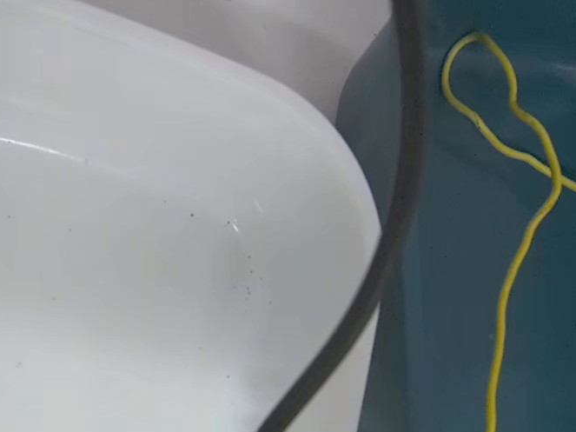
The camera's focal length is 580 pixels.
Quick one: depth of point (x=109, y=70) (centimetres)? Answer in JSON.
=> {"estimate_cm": 19.1}
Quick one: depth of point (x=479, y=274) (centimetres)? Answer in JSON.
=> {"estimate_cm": 26.9}
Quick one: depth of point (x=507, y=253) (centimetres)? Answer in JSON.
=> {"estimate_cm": 27.6}
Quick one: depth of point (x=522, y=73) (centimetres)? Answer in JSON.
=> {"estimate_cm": 30.1}
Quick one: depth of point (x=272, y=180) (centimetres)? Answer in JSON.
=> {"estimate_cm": 21.2}
